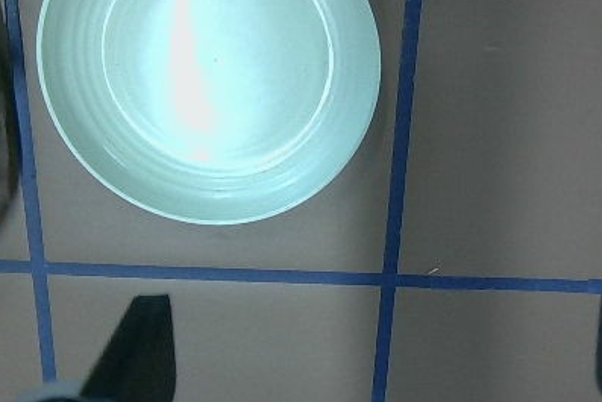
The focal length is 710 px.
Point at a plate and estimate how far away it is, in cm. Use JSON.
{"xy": [208, 44], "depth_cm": 42.2}
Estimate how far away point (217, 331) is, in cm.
49.8
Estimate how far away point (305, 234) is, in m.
0.47
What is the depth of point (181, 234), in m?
0.47
